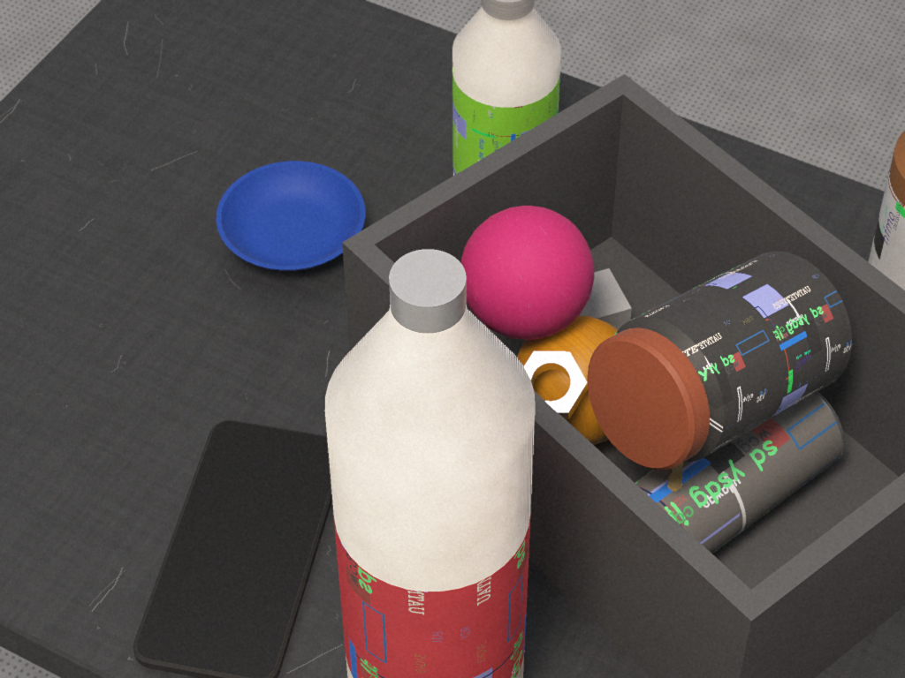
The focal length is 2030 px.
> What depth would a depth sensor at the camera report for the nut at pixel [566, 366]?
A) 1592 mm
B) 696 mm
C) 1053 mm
C)
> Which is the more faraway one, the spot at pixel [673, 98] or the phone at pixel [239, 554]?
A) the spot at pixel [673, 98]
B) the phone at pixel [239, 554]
A)
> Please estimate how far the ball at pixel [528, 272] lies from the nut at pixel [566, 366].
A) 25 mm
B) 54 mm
B)
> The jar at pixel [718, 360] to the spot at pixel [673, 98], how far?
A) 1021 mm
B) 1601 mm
B)
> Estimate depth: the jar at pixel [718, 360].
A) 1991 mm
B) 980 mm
B)
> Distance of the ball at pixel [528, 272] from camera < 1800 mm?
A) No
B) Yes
B)
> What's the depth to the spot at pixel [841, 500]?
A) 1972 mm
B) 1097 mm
B)
